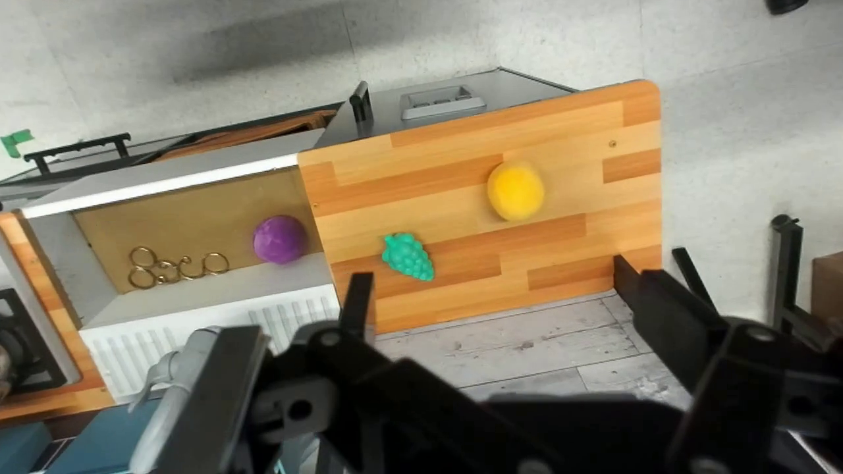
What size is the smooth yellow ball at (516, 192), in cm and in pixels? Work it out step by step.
Physical size: about 6.3 cm
Edges: (505, 163), (526, 218)
Apparent size = sqrt((526 - 505)^2 + (218 - 163)^2) = 59 px
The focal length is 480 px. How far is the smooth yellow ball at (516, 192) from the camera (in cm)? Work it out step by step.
Distance from the camera = focal length * physical size / apparent size = 480 * 6.3 / 59 = 51.3 cm
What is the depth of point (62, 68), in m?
1.00
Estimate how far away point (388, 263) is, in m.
0.56
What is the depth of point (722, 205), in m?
1.18
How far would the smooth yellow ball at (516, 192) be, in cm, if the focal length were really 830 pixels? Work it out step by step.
Distance from the camera = focal length * physical size / apparent size = 830 * 6.3 / 59 = 88.6 cm
